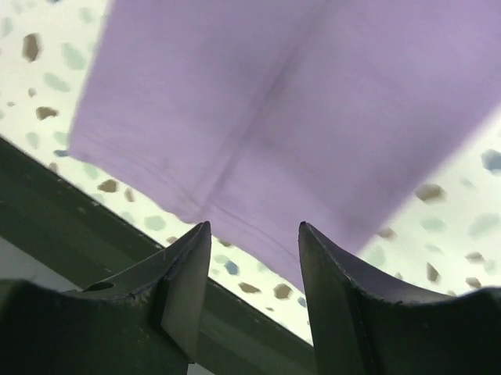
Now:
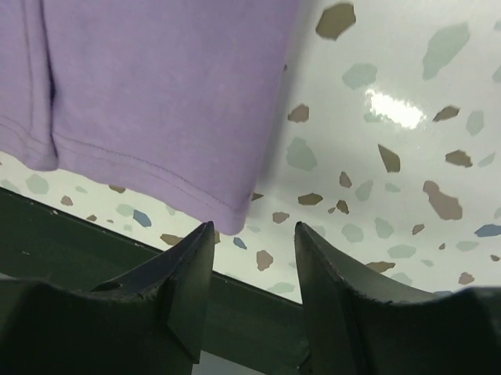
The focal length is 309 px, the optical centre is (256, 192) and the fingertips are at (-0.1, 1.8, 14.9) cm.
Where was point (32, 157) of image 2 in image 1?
[184, 212]
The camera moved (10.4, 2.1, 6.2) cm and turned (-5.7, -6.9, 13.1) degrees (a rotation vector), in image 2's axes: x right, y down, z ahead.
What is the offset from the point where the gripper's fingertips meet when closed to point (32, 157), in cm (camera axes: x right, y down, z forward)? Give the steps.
Match in image 1: (184, 212)
Lens distortion: small
Without the rotation = (184, 212) rotated by (5.7, 6.9, -13.1) degrees = (225, 193)
Disparity in x = 225 − 32 = 193 px
Pixels from centre = 225 − 256 = -31 px
Depth = (focal length × move right − pixels from centre × move ahead) ÷ disparity = (309 × 10.4 − (-31) × 6.2) ÷ 193 = (3213.6 − (-192.2)) ÷ 193 = 3405.8 ÷ 193 = 17.6 cm
Right of the camera ≈ -13.0 cm
Down from the camera ≈ -2.0 cm
Offset = (right, down, depth) − fingertips = (-13.0, -2.0, 17.6) − (-0.1, 1.8, 14.9) = (-12.9, -3.8, 2.7) cm
Is that point where the fingertips would close? no
